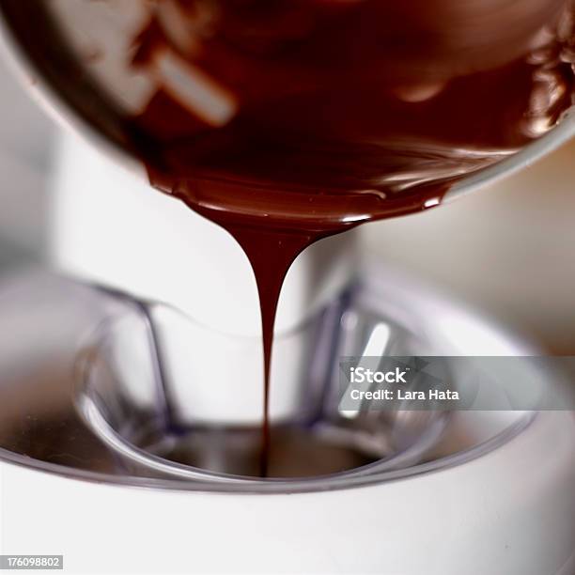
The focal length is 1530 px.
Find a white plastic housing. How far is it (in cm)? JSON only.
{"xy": [175, 247], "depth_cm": 52.8}
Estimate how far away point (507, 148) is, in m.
0.48
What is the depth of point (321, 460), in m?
0.53
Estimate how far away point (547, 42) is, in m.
0.47
